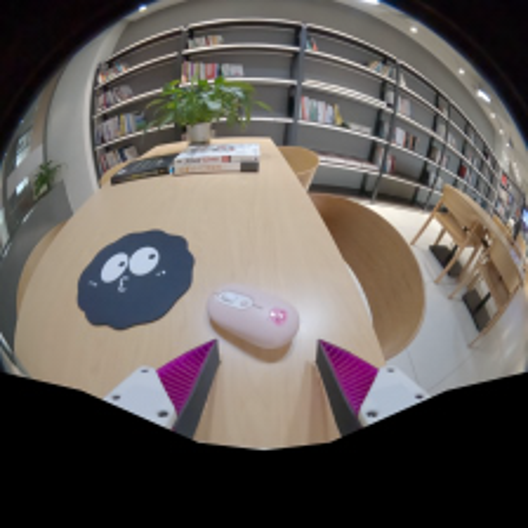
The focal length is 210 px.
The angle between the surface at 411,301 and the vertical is 13 deg.
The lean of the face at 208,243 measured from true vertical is 90 deg.
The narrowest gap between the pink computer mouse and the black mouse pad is 5 centimeters.
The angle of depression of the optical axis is 44 deg.
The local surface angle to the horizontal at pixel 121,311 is 1 deg.
